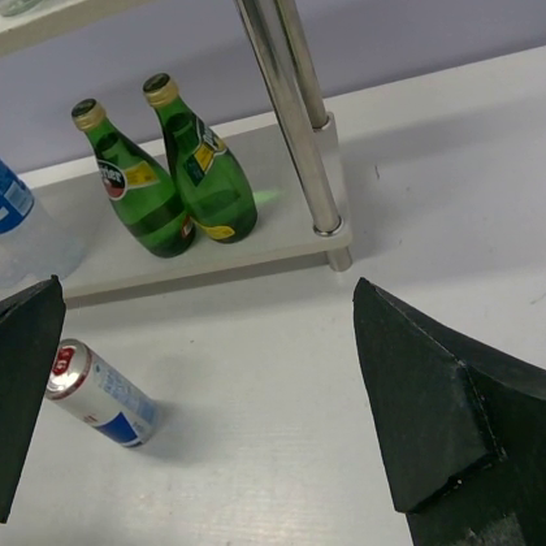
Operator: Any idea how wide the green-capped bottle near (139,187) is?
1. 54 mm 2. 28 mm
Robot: 1
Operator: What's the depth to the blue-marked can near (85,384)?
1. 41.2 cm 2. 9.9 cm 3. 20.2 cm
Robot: 1
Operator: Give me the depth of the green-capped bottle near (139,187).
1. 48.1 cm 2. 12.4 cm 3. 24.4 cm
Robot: 1
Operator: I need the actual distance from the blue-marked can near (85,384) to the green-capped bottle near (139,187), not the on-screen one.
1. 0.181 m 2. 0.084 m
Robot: 1
